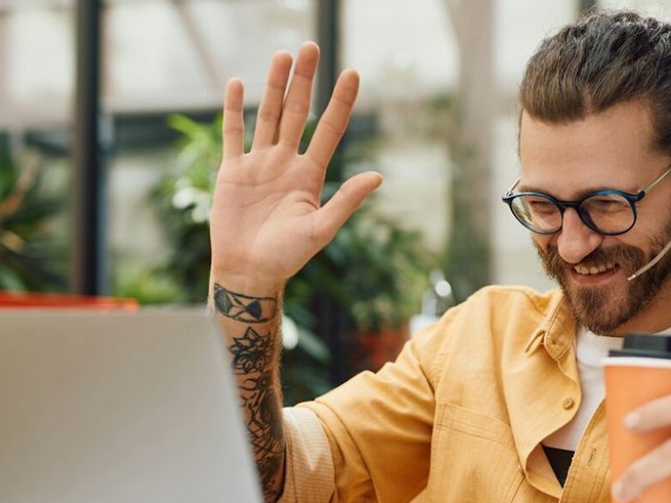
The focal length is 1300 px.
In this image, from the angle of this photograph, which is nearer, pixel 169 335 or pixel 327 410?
pixel 169 335

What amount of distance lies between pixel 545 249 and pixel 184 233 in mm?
3742

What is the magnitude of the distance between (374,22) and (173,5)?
922 millimetres

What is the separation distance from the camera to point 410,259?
5.33 metres

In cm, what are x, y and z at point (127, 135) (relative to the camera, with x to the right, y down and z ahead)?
(-90, -50, 586)

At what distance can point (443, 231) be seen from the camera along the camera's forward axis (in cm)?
541

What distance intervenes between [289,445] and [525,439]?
30 cm

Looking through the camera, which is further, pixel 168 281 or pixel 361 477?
pixel 168 281

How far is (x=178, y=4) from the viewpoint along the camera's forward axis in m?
5.91

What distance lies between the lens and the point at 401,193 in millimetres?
5480

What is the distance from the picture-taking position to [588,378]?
156 centimetres

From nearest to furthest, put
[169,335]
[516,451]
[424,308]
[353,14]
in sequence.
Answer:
[169,335] → [516,451] → [424,308] → [353,14]

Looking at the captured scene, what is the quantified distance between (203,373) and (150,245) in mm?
5030

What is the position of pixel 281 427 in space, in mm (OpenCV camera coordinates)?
(-65, 212, 1564)

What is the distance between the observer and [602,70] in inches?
62.6

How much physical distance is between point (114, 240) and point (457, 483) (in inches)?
175

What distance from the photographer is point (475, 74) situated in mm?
5490

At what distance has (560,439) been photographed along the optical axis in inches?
60.2

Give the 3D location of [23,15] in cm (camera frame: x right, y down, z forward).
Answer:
(-138, -104, 605)

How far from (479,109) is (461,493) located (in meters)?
4.06

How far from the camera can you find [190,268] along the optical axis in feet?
17.5

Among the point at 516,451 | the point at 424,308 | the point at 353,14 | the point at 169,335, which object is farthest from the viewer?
the point at 353,14

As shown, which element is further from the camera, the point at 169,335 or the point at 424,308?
the point at 424,308
